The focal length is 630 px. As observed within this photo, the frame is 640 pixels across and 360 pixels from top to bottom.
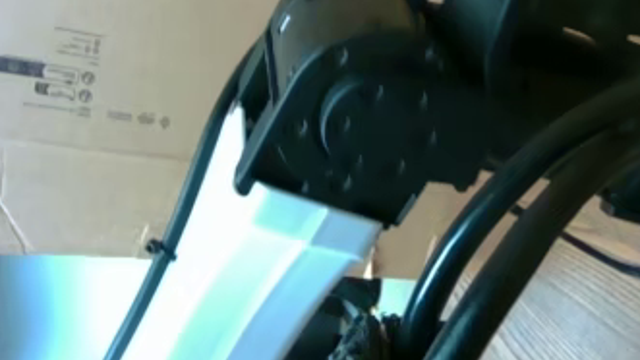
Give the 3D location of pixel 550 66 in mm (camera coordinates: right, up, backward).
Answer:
(78, 38, -202)

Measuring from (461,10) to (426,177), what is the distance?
0.060 m

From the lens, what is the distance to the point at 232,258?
0.219 m

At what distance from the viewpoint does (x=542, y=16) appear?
18.5cm

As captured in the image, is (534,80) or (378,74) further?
(534,80)

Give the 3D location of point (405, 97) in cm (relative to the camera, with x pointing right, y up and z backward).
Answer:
(2.5, 2.4, -17.9)

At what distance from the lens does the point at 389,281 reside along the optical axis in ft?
3.403

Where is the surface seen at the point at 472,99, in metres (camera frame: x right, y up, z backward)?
(0.046, 0.024, -0.183)

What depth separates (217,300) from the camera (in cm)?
23.0

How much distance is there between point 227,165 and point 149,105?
680 mm

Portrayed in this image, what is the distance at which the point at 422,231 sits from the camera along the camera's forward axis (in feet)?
3.344

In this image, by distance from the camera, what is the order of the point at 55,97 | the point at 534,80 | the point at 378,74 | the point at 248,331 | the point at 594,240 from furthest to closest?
the point at 55,97
the point at 594,240
the point at 248,331
the point at 534,80
the point at 378,74

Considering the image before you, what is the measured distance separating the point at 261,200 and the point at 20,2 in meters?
0.755

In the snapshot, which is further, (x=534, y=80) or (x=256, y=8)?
(x=256, y=8)

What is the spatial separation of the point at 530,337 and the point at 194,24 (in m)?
0.587

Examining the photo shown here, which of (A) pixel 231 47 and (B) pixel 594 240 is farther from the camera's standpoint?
(A) pixel 231 47

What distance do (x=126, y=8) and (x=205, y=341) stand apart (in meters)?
0.700

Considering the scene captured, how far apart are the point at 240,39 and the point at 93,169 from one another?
0.255 m

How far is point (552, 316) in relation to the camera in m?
0.682

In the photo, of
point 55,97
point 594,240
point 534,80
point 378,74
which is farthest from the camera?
point 55,97

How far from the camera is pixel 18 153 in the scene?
85.8 cm

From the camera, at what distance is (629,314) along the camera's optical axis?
56.1 cm

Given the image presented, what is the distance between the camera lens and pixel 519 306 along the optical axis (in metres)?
0.747
